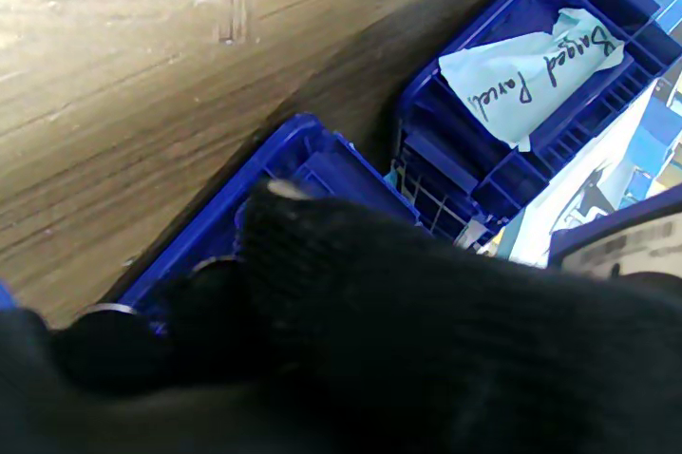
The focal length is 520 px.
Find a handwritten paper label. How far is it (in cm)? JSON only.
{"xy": [528, 74], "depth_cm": 41.1}
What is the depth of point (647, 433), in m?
0.063
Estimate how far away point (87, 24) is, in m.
0.170
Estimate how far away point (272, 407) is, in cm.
7.4
